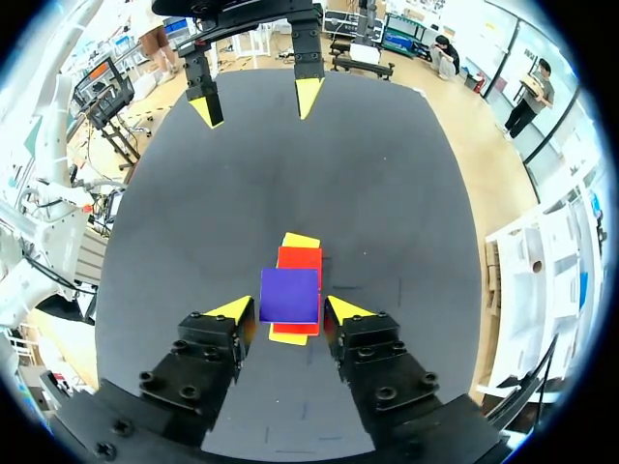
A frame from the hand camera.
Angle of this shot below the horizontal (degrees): 70
